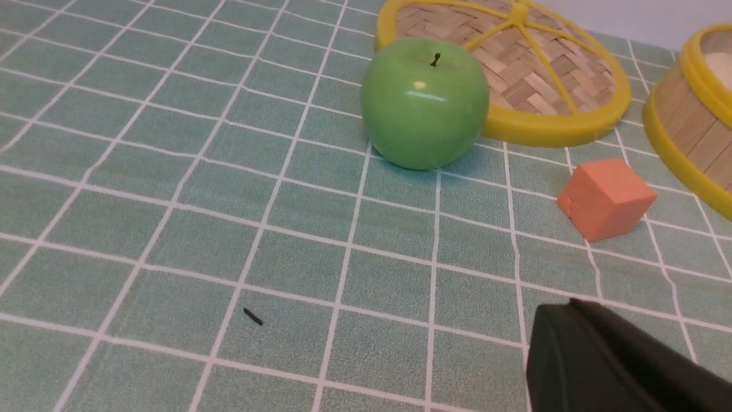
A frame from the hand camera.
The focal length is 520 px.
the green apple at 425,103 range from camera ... 28.1 cm.
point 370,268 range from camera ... 26.6 cm.
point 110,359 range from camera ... 20.8 cm.
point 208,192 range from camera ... 28.0 cm.
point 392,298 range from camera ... 25.6 cm.
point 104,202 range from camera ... 26.1 cm.
